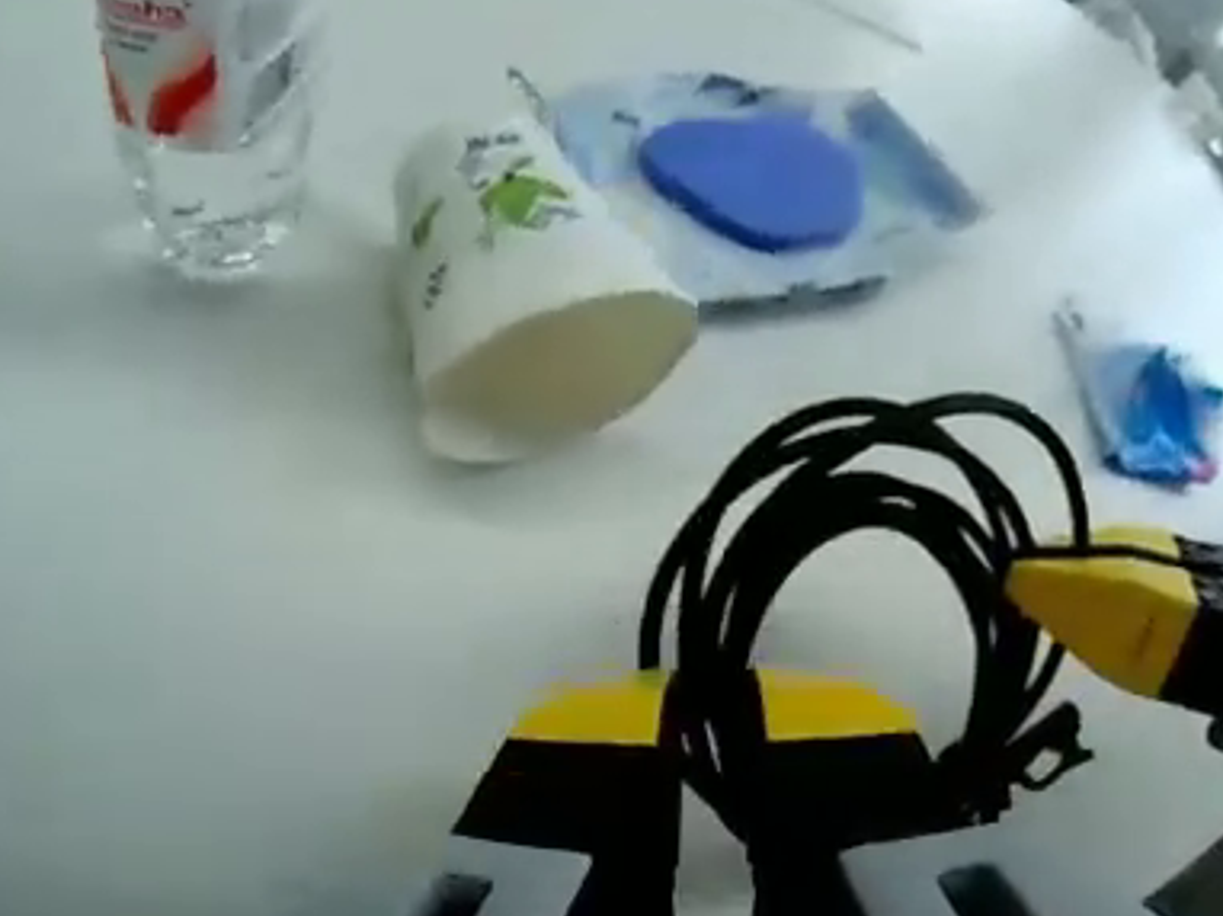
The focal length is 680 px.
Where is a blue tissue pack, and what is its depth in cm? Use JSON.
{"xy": [773, 200], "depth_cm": 26.9}
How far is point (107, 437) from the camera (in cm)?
13.8
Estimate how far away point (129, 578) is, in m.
0.127
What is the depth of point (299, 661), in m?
0.139
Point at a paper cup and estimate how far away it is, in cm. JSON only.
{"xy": [545, 315], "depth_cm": 14.4}
